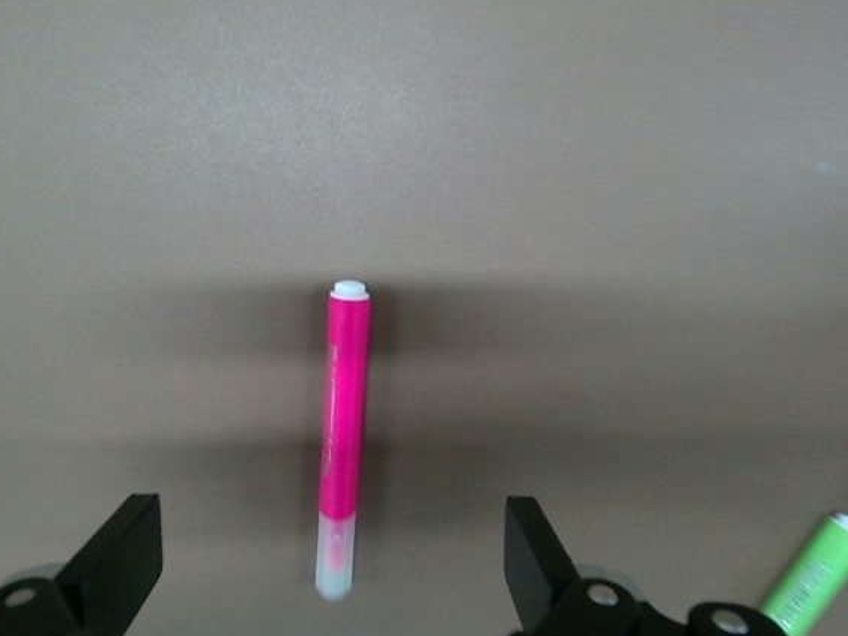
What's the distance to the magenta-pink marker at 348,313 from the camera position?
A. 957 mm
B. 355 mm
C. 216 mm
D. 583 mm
C
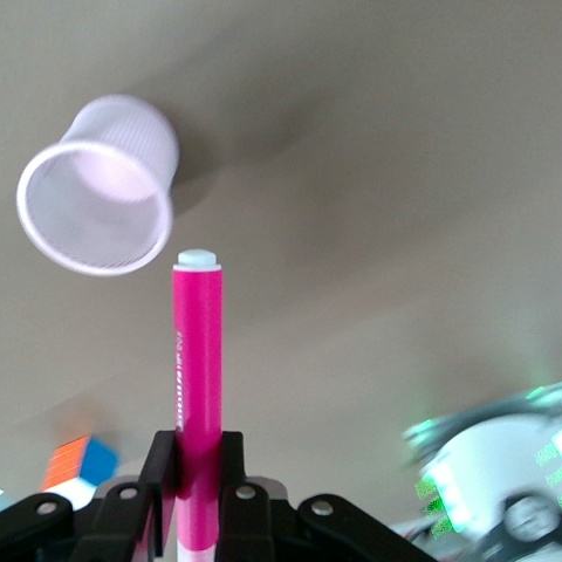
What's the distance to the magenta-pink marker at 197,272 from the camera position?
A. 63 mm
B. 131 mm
B
